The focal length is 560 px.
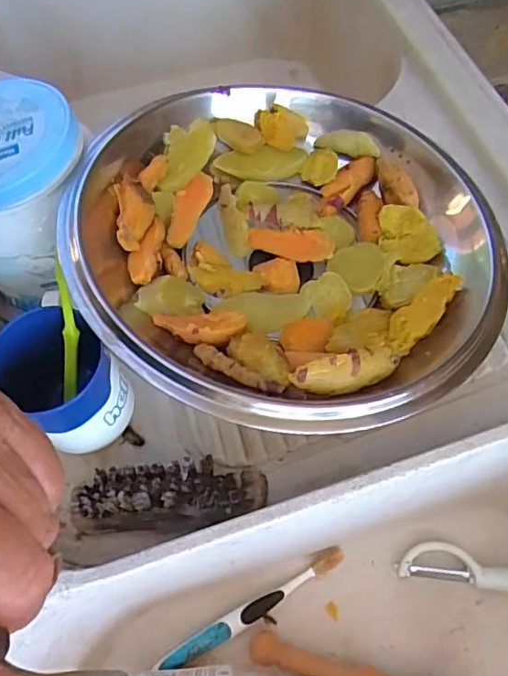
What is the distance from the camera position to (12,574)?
0.485 ft

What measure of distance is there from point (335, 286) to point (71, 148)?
0.738 feet

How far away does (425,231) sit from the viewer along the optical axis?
1.476 ft

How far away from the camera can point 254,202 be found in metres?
0.460

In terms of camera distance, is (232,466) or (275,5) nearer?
(232,466)

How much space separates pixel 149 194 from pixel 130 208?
3.1 centimetres

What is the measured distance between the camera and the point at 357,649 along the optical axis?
1.582 feet

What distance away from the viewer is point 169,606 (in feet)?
1.603

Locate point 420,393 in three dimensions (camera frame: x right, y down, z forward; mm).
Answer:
(103, 34, 345)

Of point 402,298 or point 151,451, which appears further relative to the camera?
point 151,451

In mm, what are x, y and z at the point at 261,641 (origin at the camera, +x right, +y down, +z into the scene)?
(6, 252, 474)

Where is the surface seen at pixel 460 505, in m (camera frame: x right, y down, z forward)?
(0.189, 0.153, 0.512)

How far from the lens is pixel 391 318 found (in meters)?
0.400

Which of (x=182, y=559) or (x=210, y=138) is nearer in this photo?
(x=182, y=559)

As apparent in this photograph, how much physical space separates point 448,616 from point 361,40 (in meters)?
0.726

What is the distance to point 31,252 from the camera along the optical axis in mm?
431

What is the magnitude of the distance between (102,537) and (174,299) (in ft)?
0.645

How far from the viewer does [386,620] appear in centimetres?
49.3

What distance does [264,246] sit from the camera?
45.5 centimetres

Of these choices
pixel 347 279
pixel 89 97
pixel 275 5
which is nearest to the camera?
pixel 347 279

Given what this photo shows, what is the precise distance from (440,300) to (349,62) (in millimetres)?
573

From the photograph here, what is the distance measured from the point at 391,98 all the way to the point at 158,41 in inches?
16.58

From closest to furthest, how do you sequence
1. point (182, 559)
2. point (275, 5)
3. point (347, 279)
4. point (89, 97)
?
point (182, 559), point (347, 279), point (275, 5), point (89, 97)
